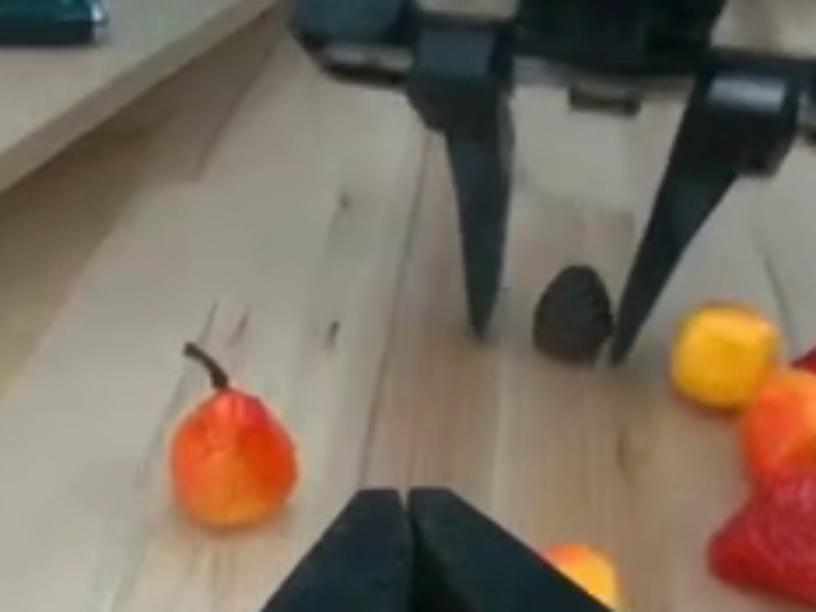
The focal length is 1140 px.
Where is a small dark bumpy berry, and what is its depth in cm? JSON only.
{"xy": [576, 299], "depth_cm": 33.3}
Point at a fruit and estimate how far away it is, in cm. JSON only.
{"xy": [232, 470], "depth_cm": 26.3}
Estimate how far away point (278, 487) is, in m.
0.269
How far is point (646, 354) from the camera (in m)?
0.343
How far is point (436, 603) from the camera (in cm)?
8.4
